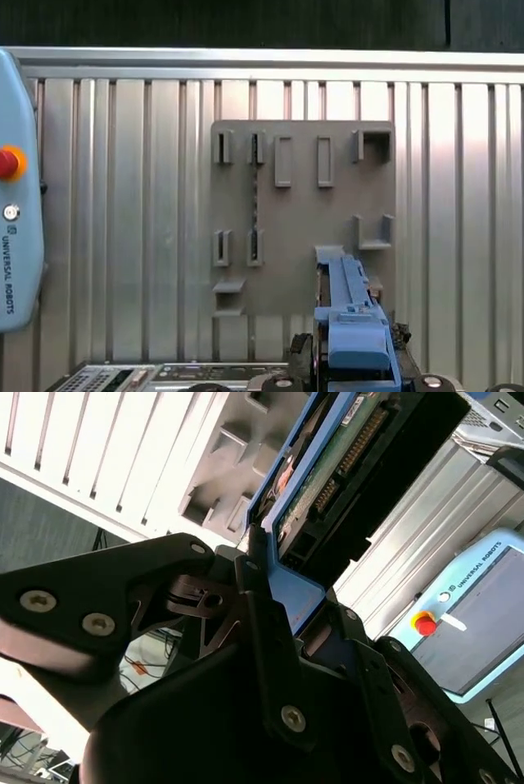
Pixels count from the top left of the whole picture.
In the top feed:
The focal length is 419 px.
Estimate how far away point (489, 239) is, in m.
0.483
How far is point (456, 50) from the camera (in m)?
1.331
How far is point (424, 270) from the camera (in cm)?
47.9
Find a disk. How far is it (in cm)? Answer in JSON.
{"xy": [349, 303], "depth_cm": 16.3}
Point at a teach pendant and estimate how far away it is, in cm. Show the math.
Location: (6, 225)
Edges: (15, 59), (15, 329)
Apparent size = 329 - 59 = 270 px
Physical size ≈ 27.9 cm
Distance from the camera = focal length × physical size / apparent size = 419 × 27.9 / 270 = 43.3 cm
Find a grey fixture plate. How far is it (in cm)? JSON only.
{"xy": [304, 216], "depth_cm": 46.6}
